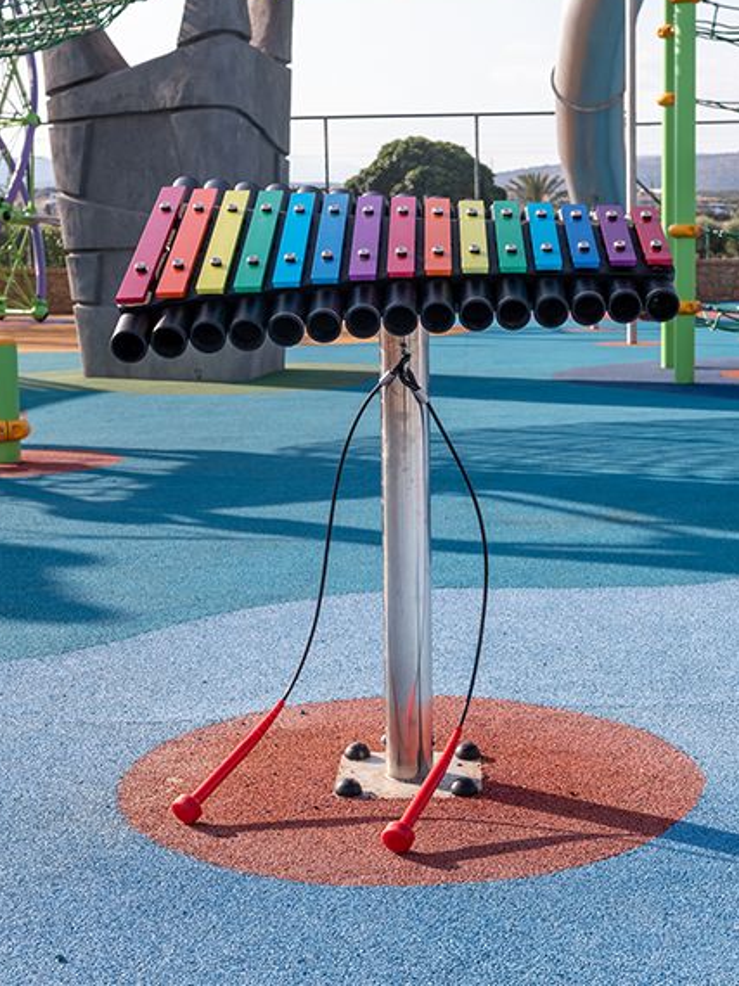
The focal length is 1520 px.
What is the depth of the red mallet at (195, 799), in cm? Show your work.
Edges: (285, 703), (173, 816)
Actual size ~ 39.0 cm
Apparent size = sqrt((285 - 173)**2 + (816 - 703)**2) = 159 px
Distance = focal length * actual size / apparent size = 1520 * 39.0 / 159 = 372.8 cm
